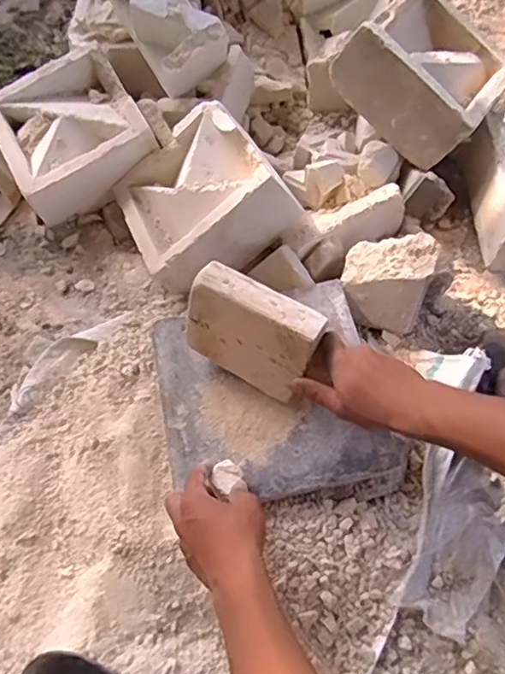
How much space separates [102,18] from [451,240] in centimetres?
63.0

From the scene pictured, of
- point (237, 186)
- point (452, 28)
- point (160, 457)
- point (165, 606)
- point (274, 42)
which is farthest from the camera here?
point (274, 42)

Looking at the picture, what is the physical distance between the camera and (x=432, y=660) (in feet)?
1.988

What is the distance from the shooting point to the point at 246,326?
23.68 inches

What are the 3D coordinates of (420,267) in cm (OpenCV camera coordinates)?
(20.7, -8.5, 71.6)

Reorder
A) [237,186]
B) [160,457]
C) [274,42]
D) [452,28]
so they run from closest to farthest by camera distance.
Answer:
[160,457]
[237,186]
[452,28]
[274,42]

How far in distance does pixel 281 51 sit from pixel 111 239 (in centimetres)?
46.0

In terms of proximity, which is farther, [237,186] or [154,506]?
[237,186]

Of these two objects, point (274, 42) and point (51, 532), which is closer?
point (51, 532)

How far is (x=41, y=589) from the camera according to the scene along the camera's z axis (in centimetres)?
59.4

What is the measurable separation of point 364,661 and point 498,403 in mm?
323

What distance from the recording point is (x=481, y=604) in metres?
0.620

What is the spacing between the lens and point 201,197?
2.504ft

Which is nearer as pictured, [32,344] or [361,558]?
[361,558]

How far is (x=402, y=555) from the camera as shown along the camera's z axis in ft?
2.045

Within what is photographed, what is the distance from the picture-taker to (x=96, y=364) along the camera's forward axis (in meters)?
0.722

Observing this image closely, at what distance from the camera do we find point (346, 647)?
592 millimetres

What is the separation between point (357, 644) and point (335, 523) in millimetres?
121

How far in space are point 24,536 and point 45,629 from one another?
9.8 centimetres

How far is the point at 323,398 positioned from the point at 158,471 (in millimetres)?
202

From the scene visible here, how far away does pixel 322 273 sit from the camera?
770mm

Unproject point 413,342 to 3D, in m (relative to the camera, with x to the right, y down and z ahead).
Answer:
(0.213, 0.007, 0.769)

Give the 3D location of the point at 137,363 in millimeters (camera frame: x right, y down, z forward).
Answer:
(-140, 32, 705)
